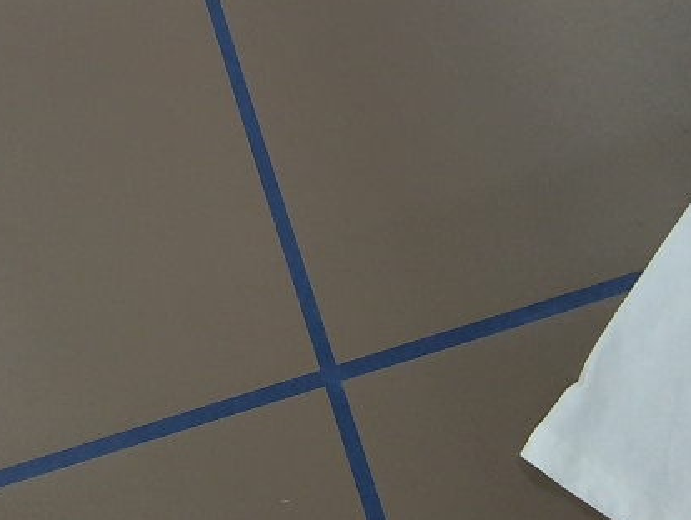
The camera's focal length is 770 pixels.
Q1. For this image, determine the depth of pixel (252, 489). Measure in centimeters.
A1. 43.8

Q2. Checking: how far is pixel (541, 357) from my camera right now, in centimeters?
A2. 46.0

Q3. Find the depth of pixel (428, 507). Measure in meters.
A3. 0.434

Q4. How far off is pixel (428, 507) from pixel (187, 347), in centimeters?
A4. 16.7

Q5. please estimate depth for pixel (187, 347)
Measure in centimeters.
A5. 46.7

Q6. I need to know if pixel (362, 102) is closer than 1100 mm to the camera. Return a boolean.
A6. True

